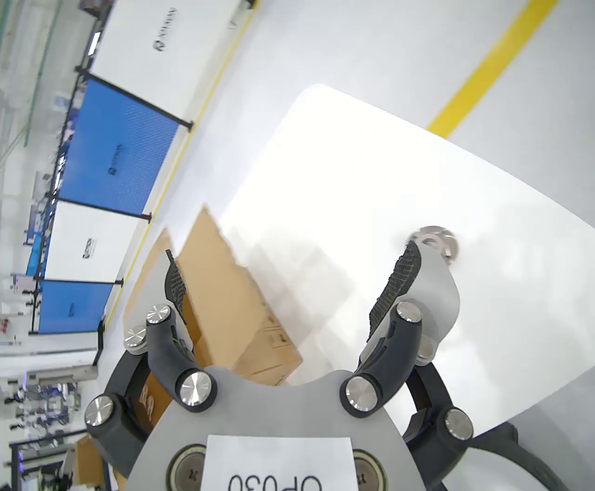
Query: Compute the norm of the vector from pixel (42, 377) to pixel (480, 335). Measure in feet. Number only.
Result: 18.0
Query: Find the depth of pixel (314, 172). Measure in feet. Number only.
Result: 1.4
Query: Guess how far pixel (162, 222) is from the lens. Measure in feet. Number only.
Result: 9.1
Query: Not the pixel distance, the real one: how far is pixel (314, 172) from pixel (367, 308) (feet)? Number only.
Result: 0.9
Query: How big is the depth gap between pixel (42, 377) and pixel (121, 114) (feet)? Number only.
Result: 3.4
